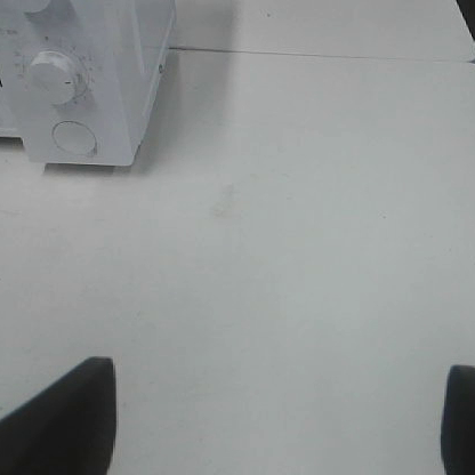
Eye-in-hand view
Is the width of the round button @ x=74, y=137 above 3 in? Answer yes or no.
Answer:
no
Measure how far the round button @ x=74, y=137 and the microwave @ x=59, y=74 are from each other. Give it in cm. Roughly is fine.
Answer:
7 cm
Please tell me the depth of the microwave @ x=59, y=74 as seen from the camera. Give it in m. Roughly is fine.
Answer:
0.44 m
